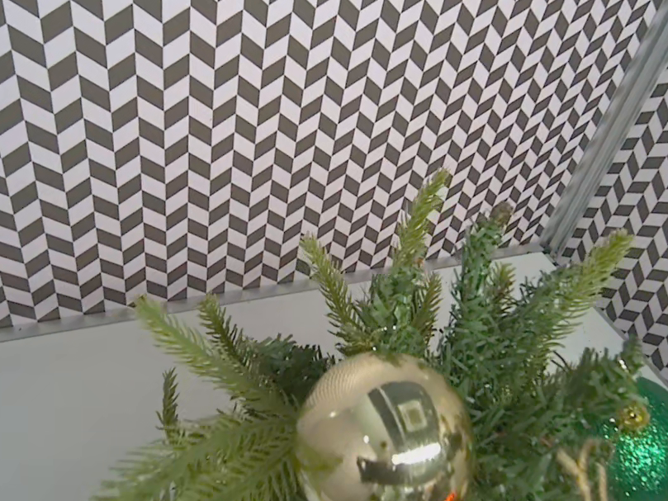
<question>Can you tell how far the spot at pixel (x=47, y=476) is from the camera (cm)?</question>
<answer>It's 50.6 centimetres away.</answer>
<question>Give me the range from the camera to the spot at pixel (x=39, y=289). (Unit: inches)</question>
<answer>The depth is 24.3 inches.</answer>
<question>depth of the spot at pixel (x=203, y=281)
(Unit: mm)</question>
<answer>701 millimetres, roughly.</answer>
